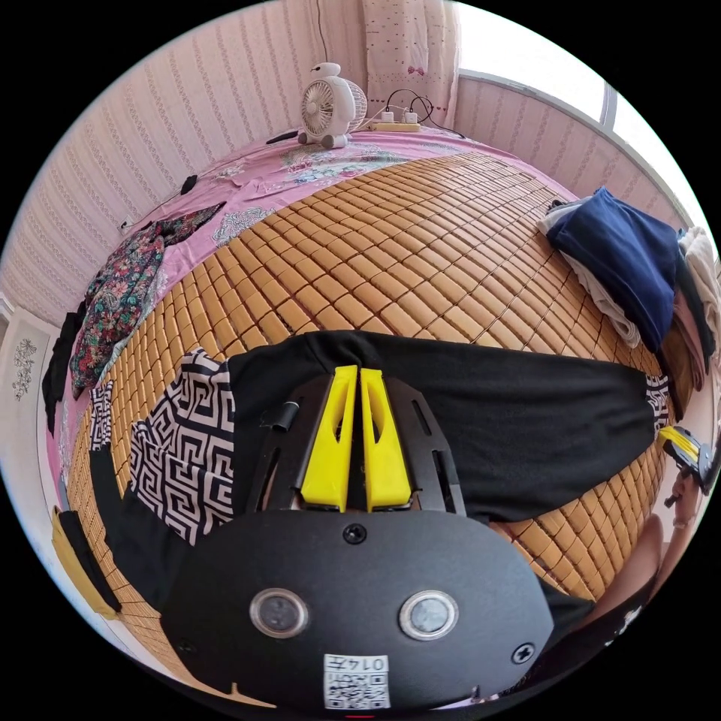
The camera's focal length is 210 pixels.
So how far away from us is the point at column 511, row 530 in this picture? No need to be exact.
approx. 10 cm

